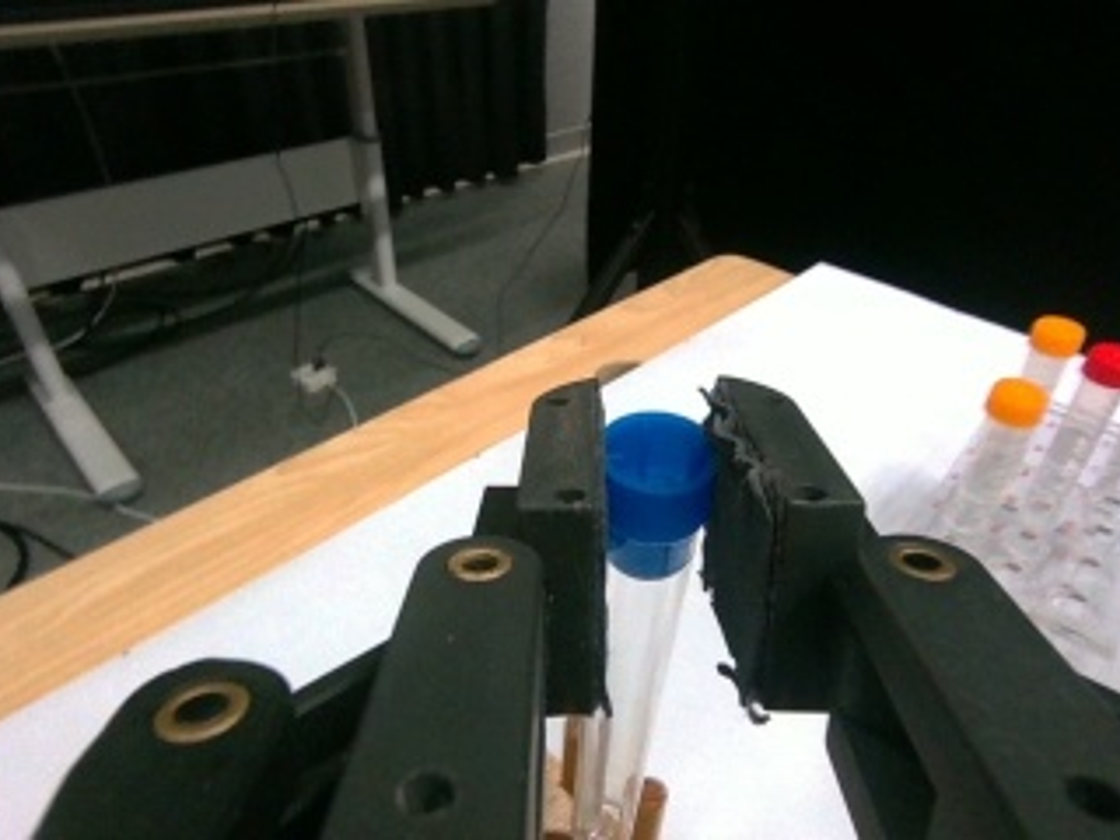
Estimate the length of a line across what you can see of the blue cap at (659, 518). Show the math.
True size: about 2.1 cm
Opposite edges: (659, 414), (659, 575)
Apparent size = 575 - 414 = 161 px
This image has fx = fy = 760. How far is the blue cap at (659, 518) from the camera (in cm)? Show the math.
Depth = focal length * true size / apparent size = 760 * 2.1 / 161 = 9.9 cm
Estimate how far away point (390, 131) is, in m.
2.27
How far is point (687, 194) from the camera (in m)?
1.54
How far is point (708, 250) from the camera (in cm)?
156.8
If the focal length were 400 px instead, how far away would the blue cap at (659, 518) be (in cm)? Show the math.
Depth = focal length * true size / apparent size = 400 * 2.1 / 161 = 5.2 cm
